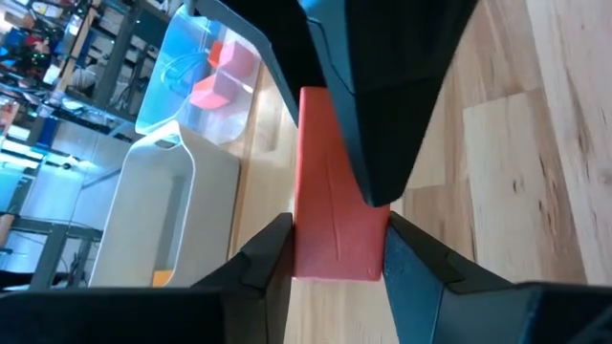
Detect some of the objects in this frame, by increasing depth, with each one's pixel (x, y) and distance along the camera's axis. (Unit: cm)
orange block: [338, 235]; 9.4 cm
orange block: [161, 278]; 36.3 cm
white plastic bin: [172, 207]; 41.4 cm
orange block: [213, 57]; 43.1 cm
clear plastic container: [205, 75]; 48.4 cm

